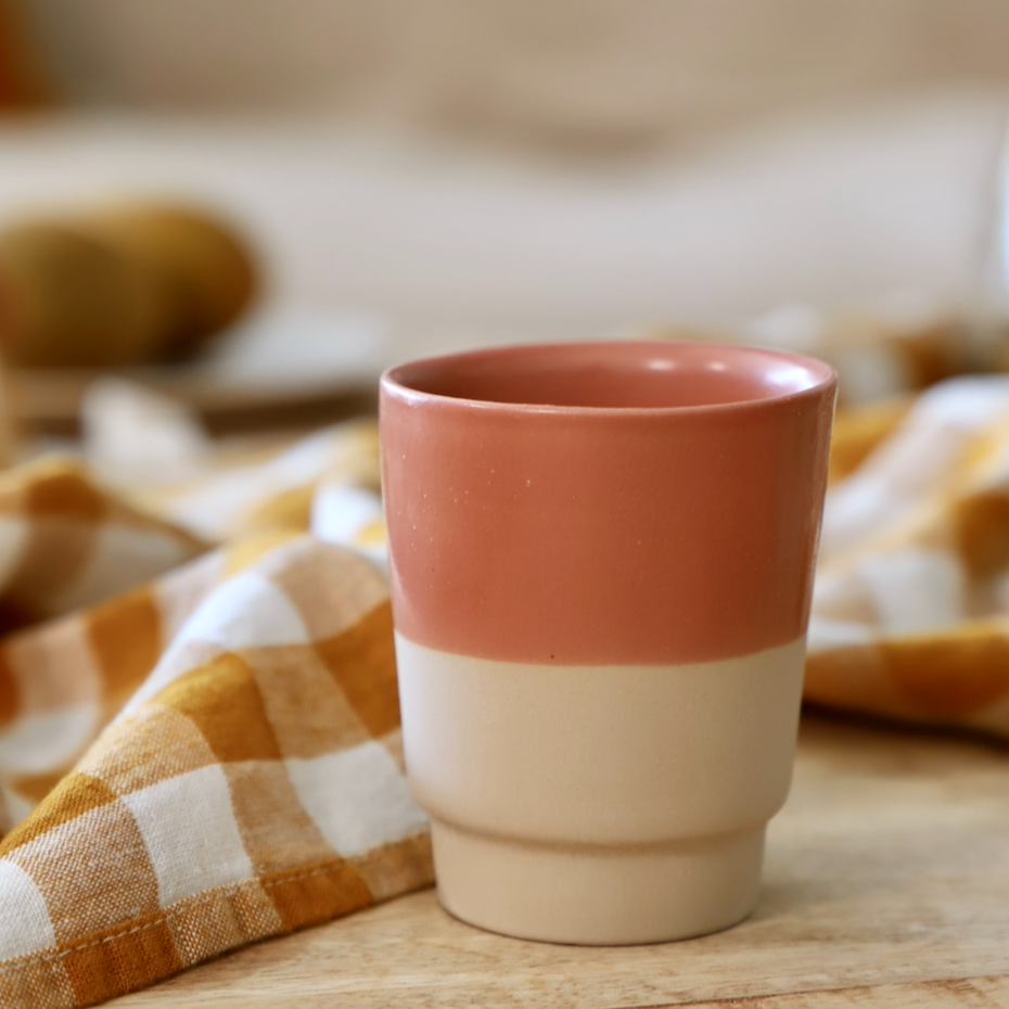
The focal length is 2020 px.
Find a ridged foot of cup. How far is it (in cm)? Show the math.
Location: (598, 886)
Edge pixels: (438, 883), (757, 890)
Size in pixels = √((757 - 438)² + (890 - 883)²) = 319 px
Real size ≈ 5.6 cm
Depth = focal length · real size / size in pixels = 2020 · 5.6 / 319 = 35.5 cm
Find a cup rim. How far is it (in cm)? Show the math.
Location: (414, 395)
Edge pixels: (379, 382), (834, 379)
Size in pixels = √((834 - 379)² + (382 - 379)²) = 455 px
Real size ≈ 7.9 cm
Depth = focal length · real size / size in pixels = 2020 · 7.9 / 455 = 35.1 cm
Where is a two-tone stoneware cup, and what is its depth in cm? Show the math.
Location: (602, 625)
Edge pixels: (589, 942), (615, 343)
Size in pixels = √((615 - 589)² + (942 - 343)²) = 600 px
Real size ≈ 10.3 cm
Depth = focal length · real size / size in pixels = 2020 · 10.3 / 600 = 34.7 cm
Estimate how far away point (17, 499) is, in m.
0.48
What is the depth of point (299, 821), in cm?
38.5
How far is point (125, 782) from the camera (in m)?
0.37
